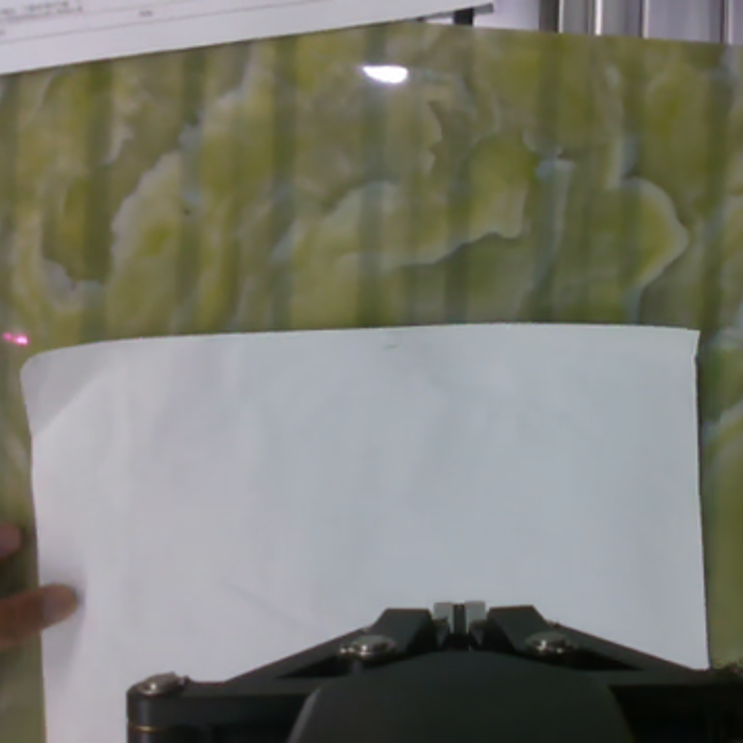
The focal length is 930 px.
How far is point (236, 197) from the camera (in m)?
0.419
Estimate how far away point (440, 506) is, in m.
0.422
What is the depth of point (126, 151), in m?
0.415
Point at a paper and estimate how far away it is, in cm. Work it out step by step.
Pixel: (300, 481)
Opposite edges: (37, 546), (698, 501)
Span in pixels = √((698 − 37)² + (546 − 501)²) = 663 px
Physical span ≈ 29.6 cm
Distance = focal length × physical span ÷ span in pixels = 930 × 29.6 ÷ 663 = 41.5 cm
